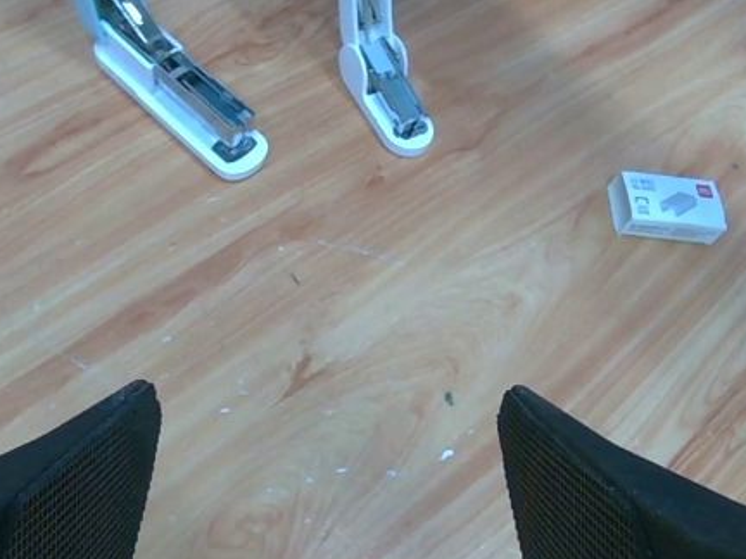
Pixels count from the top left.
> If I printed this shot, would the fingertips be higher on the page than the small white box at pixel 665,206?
no
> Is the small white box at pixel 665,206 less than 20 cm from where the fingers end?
no
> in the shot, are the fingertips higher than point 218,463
yes
